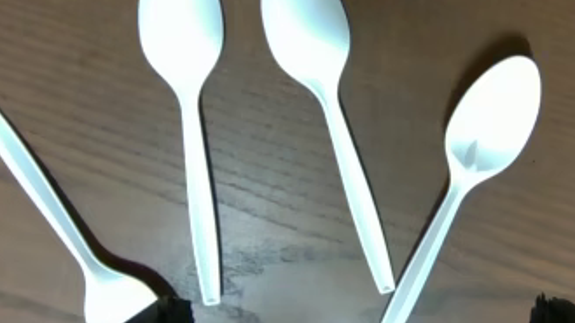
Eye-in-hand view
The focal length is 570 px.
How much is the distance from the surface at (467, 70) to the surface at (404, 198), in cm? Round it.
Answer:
7 centimetres
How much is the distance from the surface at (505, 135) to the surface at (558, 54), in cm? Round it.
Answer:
5 centimetres
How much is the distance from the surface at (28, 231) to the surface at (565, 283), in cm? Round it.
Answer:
26 centimetres
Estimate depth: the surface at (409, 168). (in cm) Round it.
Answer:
27 centimetres
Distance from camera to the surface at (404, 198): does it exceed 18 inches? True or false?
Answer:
false
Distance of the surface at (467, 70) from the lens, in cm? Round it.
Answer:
26 centimetres
